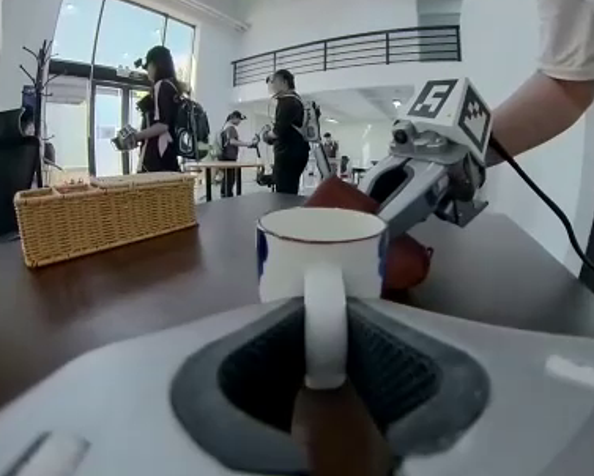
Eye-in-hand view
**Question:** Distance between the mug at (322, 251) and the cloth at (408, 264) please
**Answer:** I get 14.1cm.

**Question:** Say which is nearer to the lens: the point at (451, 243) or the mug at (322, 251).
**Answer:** That would be the mug at (322, 251).

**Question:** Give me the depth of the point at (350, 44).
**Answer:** Depth: 367.4cm.

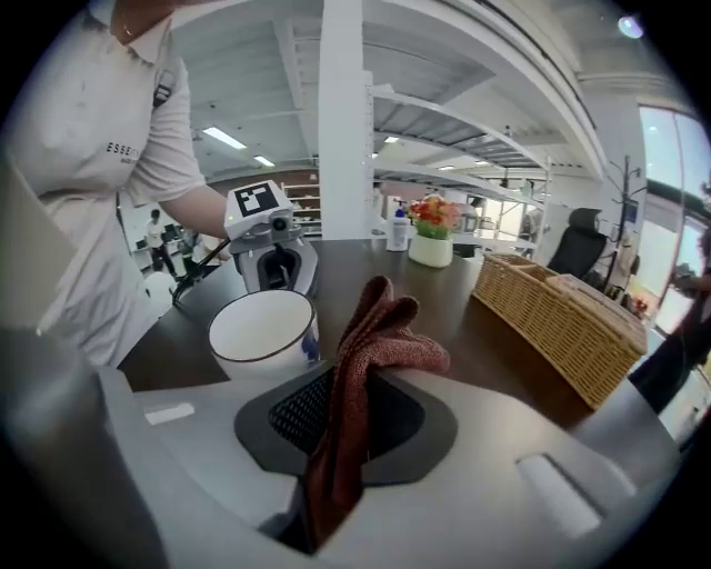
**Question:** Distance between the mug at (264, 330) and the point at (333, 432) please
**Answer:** I get 8.3cm.

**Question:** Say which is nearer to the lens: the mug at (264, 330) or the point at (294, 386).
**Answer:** That would be the point at (294, 386).

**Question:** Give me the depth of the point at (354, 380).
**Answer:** Depth: 8.4cm.

